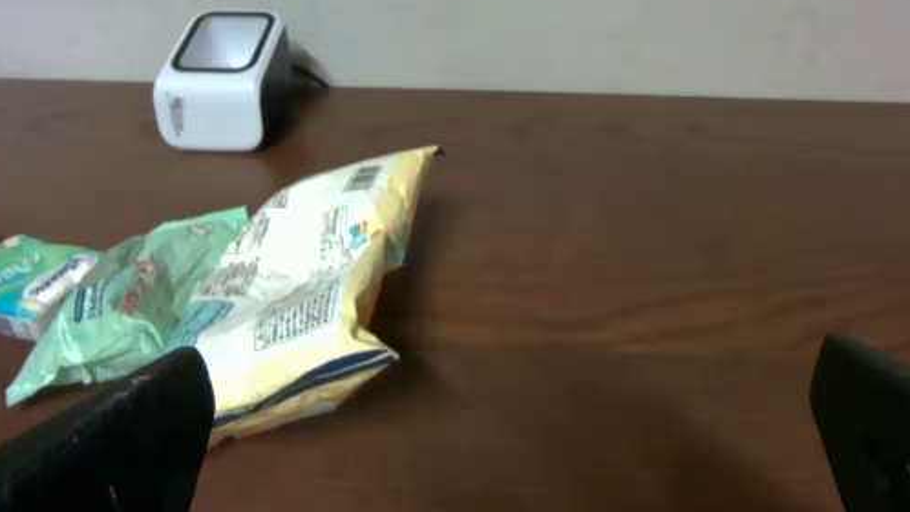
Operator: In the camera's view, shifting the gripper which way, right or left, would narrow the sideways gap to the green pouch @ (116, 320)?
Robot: left
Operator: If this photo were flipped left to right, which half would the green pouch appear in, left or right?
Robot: right
